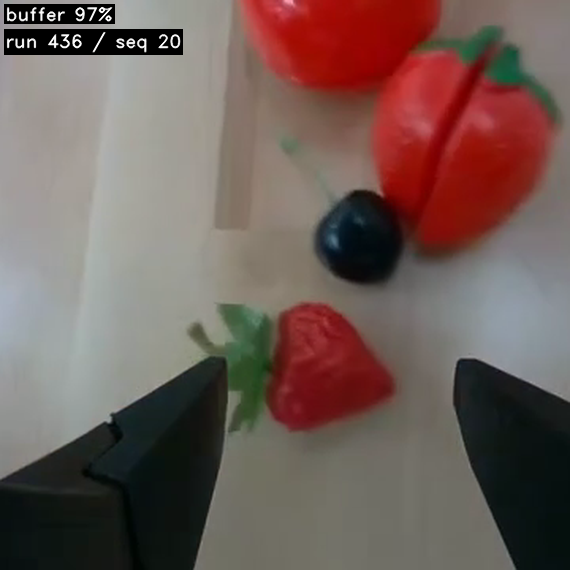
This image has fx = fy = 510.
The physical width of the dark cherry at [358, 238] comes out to 23 mm.
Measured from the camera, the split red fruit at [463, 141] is 109 mm away.
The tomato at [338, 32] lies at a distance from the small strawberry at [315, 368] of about 82 mm.
